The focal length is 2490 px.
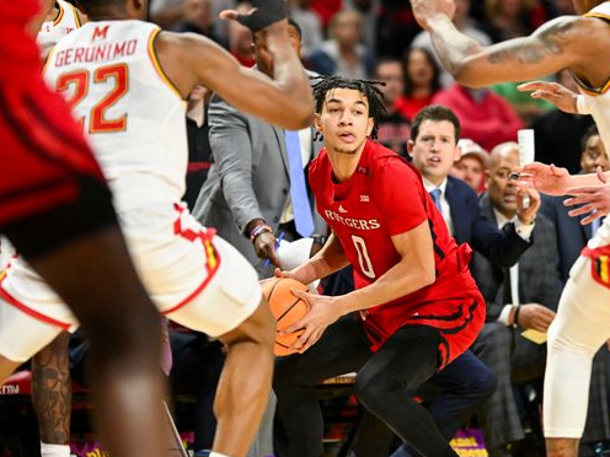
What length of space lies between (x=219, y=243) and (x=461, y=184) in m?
6.28

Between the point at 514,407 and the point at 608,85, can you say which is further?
the point at 514,407

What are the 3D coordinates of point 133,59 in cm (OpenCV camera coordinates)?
(-58, -57, 836)

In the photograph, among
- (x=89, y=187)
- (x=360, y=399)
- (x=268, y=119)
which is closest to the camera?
(x=89, y=187)

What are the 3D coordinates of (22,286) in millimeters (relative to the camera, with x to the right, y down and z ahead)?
(-948, 196, 8376)

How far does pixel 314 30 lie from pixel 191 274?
14569 millimetres

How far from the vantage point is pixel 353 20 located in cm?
2133

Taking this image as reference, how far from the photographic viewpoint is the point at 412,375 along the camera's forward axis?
35.8ft

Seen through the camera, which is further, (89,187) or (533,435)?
(533,435)

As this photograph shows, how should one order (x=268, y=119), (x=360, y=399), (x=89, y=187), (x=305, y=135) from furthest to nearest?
(x=305, y=135), (x=360, y=399), (x=268, y=119), (x=89, y=187)

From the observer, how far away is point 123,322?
5091 mm

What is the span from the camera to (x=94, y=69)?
27.8ft

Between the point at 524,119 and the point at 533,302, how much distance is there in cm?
567

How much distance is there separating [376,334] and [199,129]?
3813 mm

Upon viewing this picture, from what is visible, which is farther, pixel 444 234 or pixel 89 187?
pixel 444 234

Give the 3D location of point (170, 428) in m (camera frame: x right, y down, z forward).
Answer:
(-0.58, 0.86, 10.70)

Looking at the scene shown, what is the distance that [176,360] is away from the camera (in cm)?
1362

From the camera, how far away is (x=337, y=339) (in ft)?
38.2

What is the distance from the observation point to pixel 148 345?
16.8ft

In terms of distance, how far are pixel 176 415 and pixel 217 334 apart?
5973 mm

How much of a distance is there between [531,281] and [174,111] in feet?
24.3

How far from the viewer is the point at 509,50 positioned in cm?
864

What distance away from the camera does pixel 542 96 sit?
9.93 m
